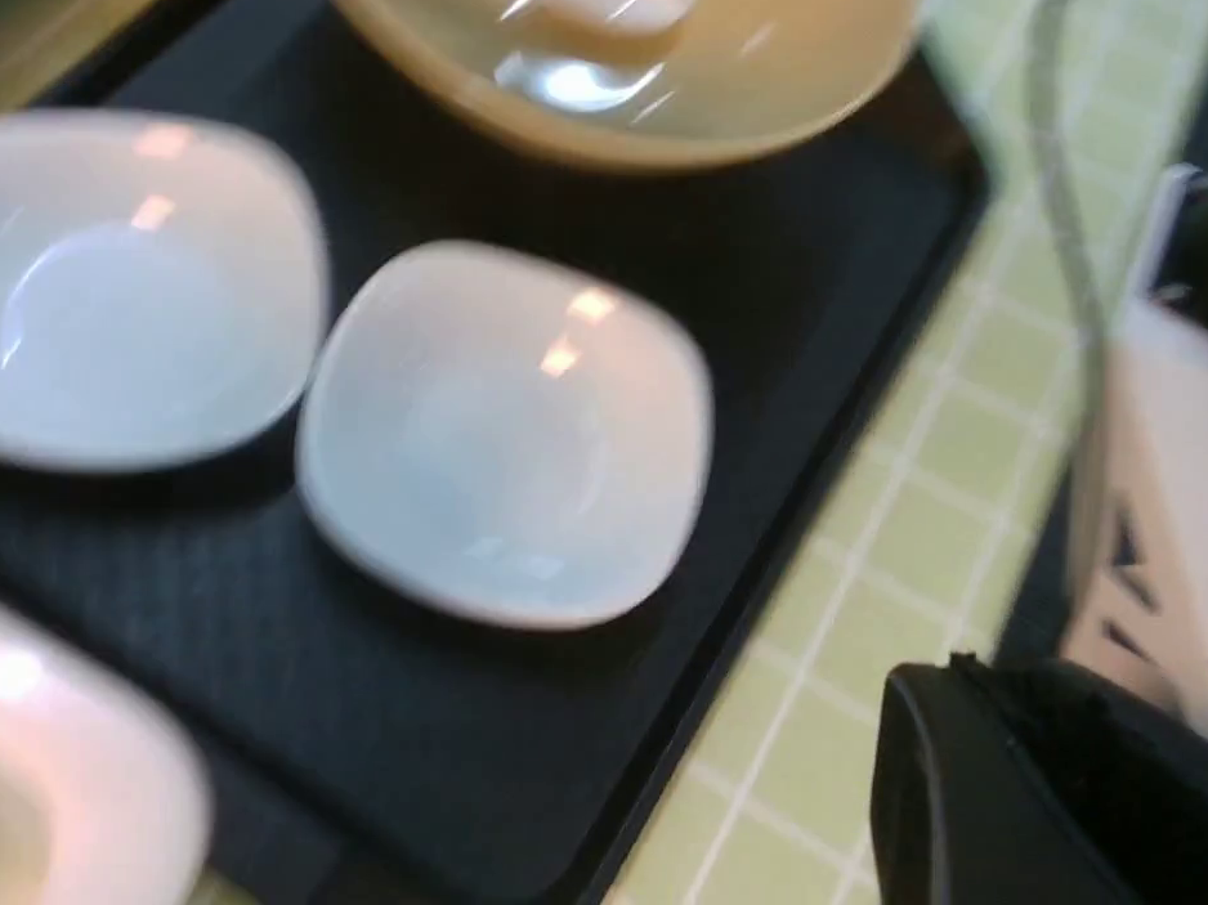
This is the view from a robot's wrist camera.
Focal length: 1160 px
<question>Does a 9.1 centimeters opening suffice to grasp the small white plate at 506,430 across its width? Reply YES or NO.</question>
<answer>NO.</answer>
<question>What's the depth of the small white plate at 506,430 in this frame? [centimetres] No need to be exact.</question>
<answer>39</answer>
